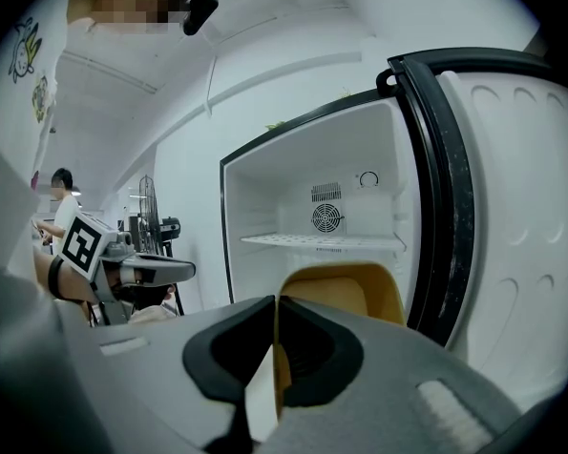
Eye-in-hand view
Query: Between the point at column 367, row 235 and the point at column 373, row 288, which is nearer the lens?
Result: the point at column 373, row 288
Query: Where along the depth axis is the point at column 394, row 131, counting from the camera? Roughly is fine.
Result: around 14 centimeters
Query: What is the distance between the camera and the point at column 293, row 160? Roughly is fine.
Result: around 31 centimeters
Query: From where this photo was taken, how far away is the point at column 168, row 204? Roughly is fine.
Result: around 120 centimeters
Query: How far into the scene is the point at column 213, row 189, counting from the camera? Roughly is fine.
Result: around 93 centimeters
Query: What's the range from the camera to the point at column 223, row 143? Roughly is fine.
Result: around 88 centimeters
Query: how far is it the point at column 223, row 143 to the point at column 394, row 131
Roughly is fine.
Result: around 104 centimeters
